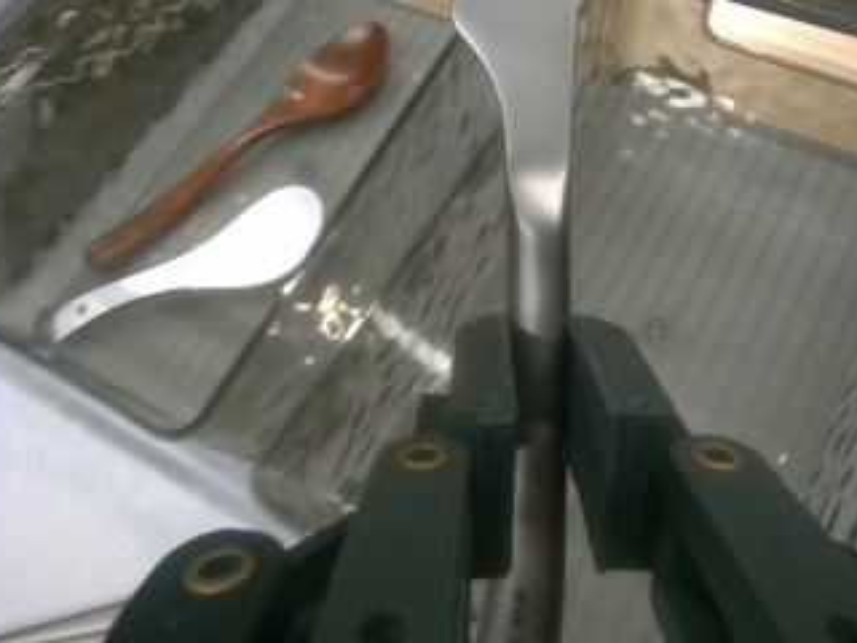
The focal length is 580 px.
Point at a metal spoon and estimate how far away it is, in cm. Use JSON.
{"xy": [261, 247], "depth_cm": 25.1}
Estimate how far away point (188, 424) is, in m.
0.165
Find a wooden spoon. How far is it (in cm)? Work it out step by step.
Pixel: (336, 79)
Opposite edges: (88, 263), (386, 40)
Apparent size = √((386 − 88)² + (263 − 40)²) = 372 px
Real size ≈ 17.7 cm
Distance = focal length × real size ÷ apparent size = 580 × 17.7 ÷ 372 = 27.6 cm
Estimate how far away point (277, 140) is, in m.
0.298
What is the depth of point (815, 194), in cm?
25.9
